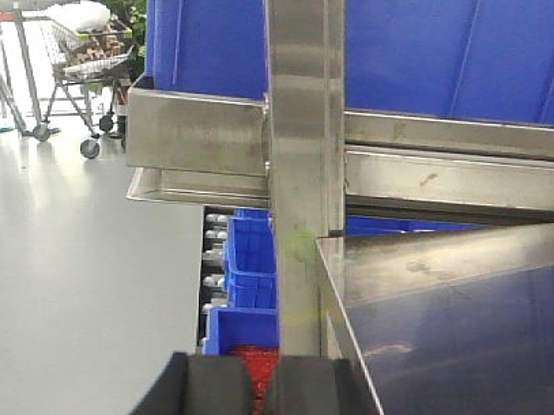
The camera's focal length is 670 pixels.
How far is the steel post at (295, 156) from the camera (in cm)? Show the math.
Physical span ≈ 6.1 cm
Edges: (269, 157), (343, 156)
Apparent span = sqrt((343 - 269)^2 + (157 - 156)^2) = 74 px
Distance = focal length * physical span / apparent span = 670 * 6.1 / 74 = 55.2 cm
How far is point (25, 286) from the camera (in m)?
2.212
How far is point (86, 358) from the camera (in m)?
1.771
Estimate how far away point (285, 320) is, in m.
0.606
